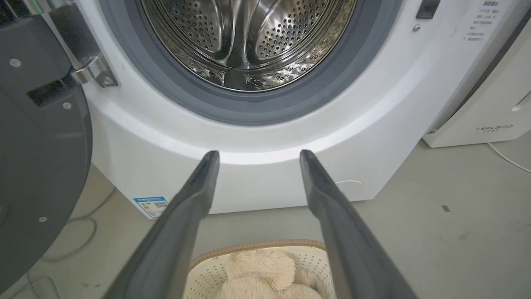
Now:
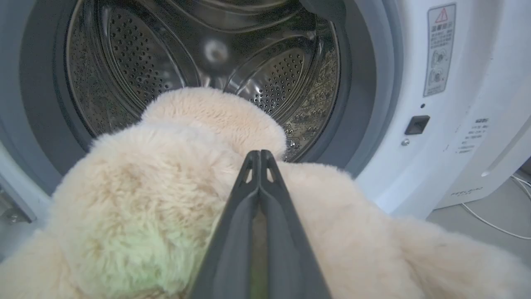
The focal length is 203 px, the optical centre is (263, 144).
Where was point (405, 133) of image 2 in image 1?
[417, 17]
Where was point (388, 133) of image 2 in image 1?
[399, 17]
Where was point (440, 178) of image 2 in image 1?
[449, 70]
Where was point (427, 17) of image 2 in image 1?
out of view
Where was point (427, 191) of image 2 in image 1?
[436, 84]
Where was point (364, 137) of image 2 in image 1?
[376, 19]
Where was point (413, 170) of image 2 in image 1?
[423, 61]
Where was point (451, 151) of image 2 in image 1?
[459, 37]
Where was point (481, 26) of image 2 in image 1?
out of view
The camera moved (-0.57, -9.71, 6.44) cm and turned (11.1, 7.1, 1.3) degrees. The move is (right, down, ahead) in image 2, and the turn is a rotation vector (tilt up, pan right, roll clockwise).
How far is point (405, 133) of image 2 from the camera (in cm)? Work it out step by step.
Same point in image 1: (417, 17)
Lens distortion: too large to triangulate
Depth ≈ 22.4 cm
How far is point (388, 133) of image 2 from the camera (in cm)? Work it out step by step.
Same point in image 1: (399, 17)
Lens distortion: too large to triangulate
Depth ≈ 22.3 cm
